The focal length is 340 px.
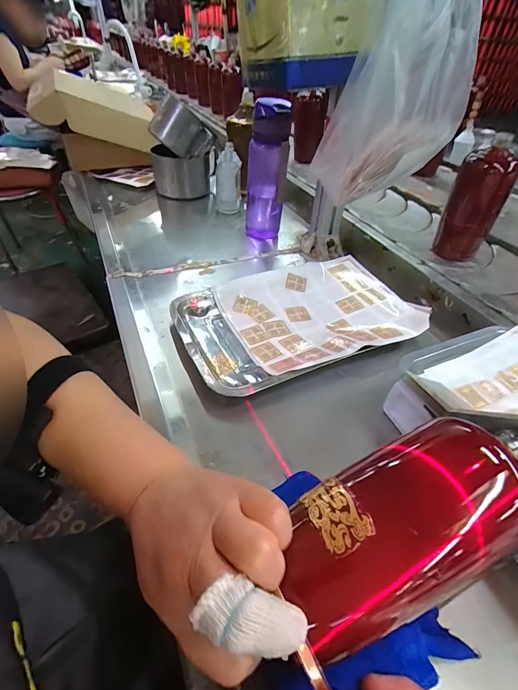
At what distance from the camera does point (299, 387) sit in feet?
1.376

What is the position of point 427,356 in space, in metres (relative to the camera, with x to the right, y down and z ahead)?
(0.187, 0.012, 0.378)

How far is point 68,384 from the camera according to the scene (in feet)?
0.843

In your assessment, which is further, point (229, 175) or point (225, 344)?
point (229, 175)

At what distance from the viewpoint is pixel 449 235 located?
608 mm

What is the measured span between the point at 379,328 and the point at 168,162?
0.613m

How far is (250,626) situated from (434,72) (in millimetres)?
499

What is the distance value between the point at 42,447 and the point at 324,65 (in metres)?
0.510

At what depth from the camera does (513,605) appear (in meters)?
0.266

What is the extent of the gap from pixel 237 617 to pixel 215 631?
10 mm

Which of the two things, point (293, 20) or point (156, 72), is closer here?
point (293, 20)

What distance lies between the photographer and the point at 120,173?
93.4cm

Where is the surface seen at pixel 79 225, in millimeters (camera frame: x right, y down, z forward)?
(-1142, -760, 2176)

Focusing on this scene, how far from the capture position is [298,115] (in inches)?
36.33

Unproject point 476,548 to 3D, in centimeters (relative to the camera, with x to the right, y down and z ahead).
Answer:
(12.3, 11.5, 19.4)

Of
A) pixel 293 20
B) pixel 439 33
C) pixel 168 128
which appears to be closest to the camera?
pixel 439 33

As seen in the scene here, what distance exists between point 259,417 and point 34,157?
5.726 ft

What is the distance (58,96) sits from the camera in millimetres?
839

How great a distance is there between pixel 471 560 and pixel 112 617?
29.1 cm

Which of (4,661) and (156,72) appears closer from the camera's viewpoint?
(4,661)

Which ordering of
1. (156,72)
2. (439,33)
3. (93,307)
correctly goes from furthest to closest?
(156,72) → (93,307) → (439,33)

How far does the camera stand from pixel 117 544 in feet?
1.318

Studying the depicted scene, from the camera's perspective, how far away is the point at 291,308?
20.78 inches
